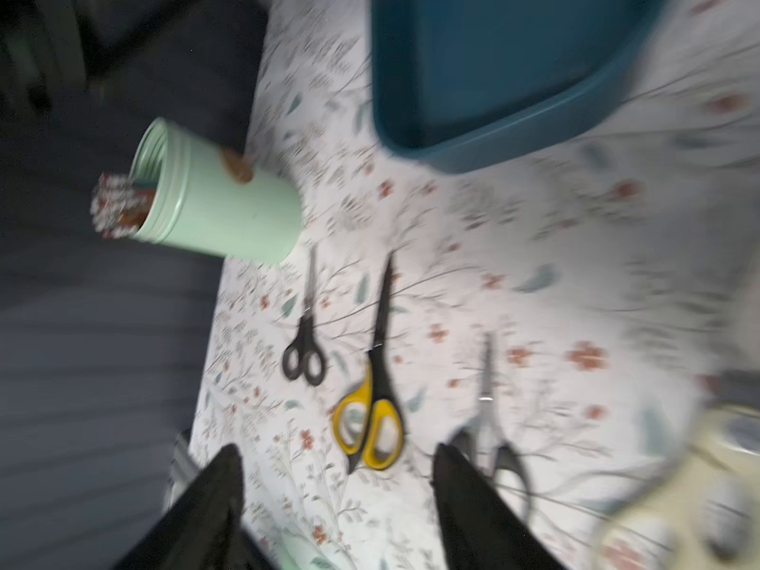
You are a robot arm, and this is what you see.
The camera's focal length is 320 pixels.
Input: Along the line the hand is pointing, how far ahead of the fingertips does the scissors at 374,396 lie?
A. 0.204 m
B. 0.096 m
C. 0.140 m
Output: C
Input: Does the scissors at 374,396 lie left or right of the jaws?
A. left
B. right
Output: B
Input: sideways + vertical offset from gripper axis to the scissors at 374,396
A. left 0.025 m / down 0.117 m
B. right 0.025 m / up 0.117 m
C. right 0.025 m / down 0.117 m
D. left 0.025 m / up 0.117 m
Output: C
